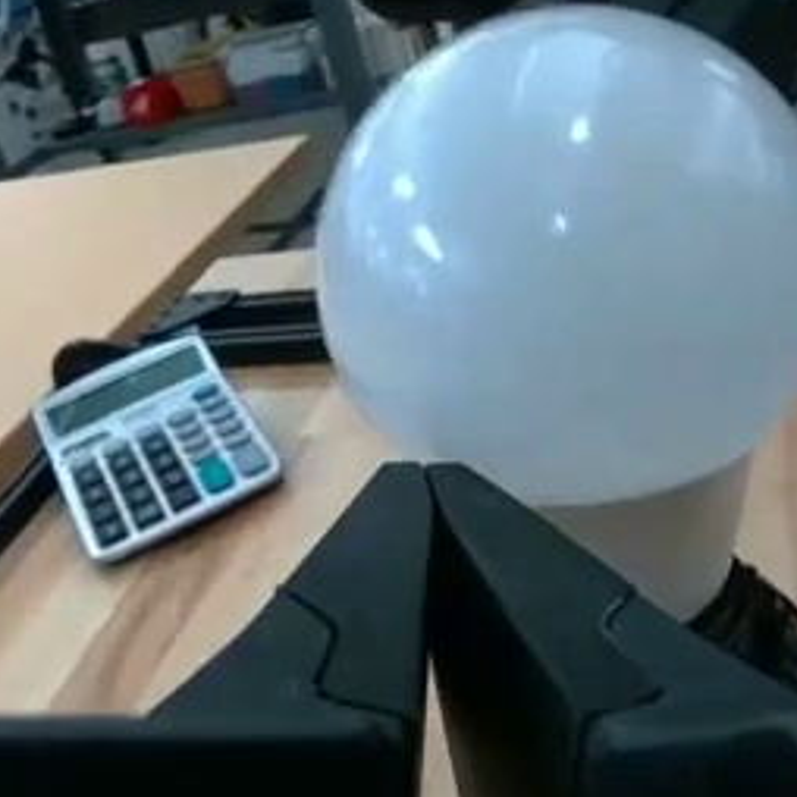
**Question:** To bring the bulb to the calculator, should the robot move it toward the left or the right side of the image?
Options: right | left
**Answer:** left

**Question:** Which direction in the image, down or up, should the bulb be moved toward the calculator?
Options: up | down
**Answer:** down

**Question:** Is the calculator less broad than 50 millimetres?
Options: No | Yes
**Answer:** No

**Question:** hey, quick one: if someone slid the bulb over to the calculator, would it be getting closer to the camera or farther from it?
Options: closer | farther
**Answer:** farther

